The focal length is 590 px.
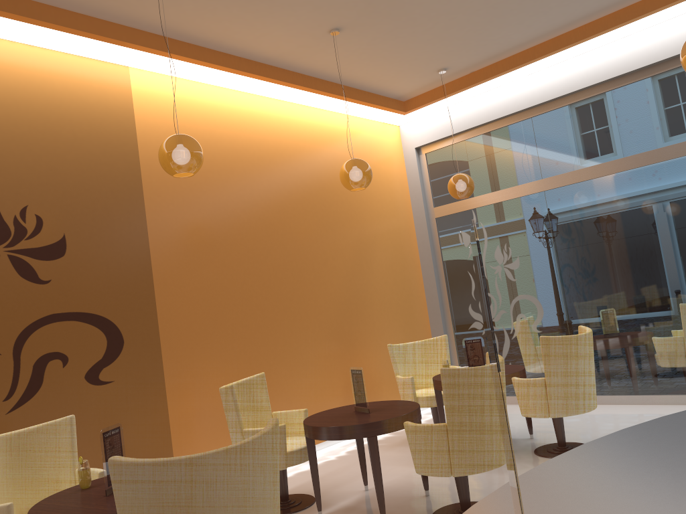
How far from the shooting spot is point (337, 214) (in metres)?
7.05

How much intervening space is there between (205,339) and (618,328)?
14.4ft

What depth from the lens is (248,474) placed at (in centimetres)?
238

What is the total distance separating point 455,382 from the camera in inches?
141

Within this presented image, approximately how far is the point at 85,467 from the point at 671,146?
6.00 m

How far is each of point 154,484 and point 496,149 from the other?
6.20 m

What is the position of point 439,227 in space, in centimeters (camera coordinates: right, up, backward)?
(130, 39, -799)

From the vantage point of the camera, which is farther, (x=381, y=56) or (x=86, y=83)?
(x=381, y=56)

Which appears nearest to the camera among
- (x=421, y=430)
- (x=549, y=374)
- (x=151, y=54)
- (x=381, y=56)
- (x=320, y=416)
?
(x=421, y=430)

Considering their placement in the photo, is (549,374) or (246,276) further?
(246,276)

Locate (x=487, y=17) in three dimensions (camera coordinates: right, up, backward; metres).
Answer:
(1.37, 2.28, -5.65)

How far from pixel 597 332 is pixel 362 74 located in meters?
3.89

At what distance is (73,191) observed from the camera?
188 inches

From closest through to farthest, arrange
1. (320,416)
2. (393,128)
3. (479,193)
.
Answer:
(320,416)
(479,193)
(393,128)

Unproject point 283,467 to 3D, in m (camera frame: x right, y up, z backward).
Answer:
(-0.44, -1.55, -4.38)

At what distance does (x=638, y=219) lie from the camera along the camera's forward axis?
632cm

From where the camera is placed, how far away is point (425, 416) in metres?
7.37

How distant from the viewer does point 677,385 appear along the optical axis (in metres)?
6.11

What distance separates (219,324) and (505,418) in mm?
5275

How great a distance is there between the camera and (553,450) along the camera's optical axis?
506 centimetres

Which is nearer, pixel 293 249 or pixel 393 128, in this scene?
pixel 293 249

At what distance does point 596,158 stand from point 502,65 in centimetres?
148

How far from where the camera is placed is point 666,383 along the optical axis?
6.18 metres
